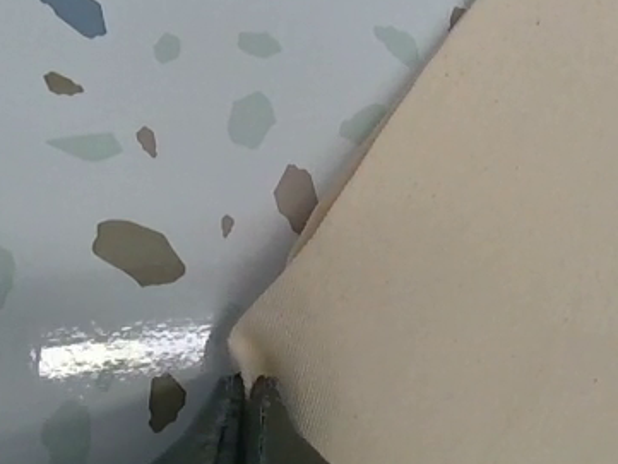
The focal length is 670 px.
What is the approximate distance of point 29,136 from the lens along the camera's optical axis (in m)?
0.140

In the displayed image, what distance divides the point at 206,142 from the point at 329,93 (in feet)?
0.124

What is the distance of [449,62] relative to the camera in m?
0.194

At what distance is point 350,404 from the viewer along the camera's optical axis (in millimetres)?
159

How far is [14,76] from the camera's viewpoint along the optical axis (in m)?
0.141

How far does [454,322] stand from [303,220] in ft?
0.163

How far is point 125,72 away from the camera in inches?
6.00

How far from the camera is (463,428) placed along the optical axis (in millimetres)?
174

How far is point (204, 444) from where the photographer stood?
0.099 meters

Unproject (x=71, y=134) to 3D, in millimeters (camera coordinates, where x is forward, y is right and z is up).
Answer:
(144, -52, 21)

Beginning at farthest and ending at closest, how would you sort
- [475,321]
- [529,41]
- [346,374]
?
[529,41], [475,321], [346,374]

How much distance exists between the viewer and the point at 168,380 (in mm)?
145

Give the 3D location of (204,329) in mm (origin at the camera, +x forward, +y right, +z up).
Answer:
(150, -24, -22)

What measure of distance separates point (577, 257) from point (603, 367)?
34mm

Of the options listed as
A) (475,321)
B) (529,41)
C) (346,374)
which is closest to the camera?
(346,374)

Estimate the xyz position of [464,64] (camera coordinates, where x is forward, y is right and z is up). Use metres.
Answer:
(0.196, 0.045, 0.048)

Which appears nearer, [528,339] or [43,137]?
[43,137]

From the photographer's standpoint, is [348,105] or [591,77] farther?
[591,77]

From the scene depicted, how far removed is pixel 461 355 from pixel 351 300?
36 mm

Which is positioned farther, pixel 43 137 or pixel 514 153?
pixel 514 153

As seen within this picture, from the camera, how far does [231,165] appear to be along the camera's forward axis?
0.161 m

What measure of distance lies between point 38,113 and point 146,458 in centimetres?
7.7
